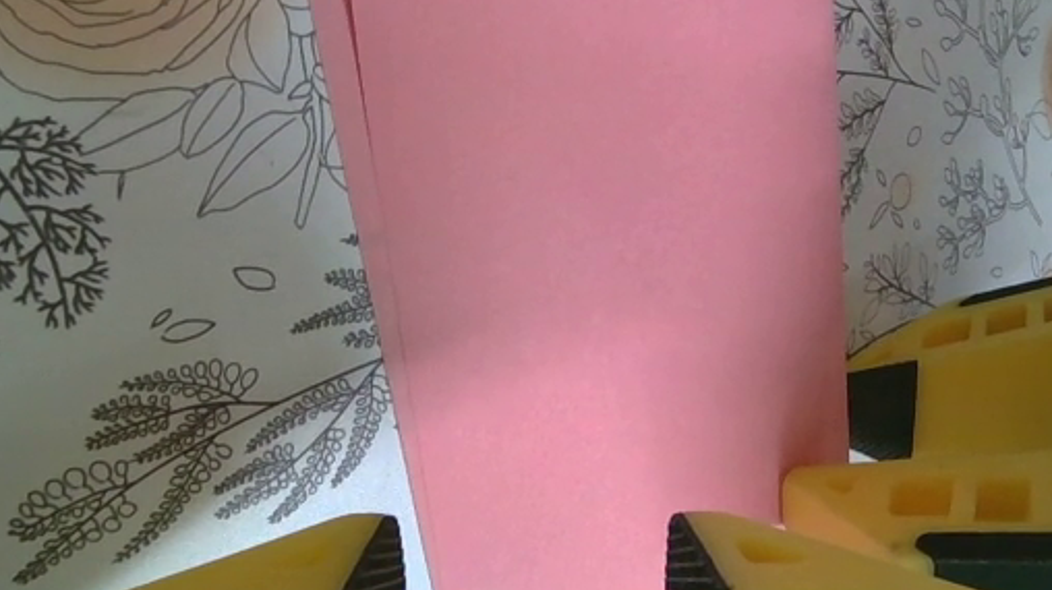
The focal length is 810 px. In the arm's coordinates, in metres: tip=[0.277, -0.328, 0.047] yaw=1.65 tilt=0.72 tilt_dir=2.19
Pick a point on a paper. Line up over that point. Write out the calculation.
Paper: pixel (597, 232)
Spot straight below the gripper: (403, 469)
Gap right in the picture ≈ 0.034 m
Gap up in the picture ≈ 0.033 m
Picture right, in the arm's axes = (cos(yaw), sin(yaw)) = (cos(1.65), sin(1.65)) = (-0.079, 0.997)
Picture up, in the arm's axes = (-sin(yaw), cos(yaw)) = (-0.997, -0.079)
Move = gap right * picture right + gap up * picture up = 0.034 * (-0.079, 0.997) + 0.033 * (-0.997, -0.079) = (-0.036, 0.031) m
New position = tip + move = (0.277, -0.328) + (-0.036, 0.031) = (0.241, -0.297) m
Length of the move = sqrt((-0.036)^2 + 0.031^2) = 0.048 m
Lined up to begin with (within 0.02 m)? 0.048 >= 0.02, so no
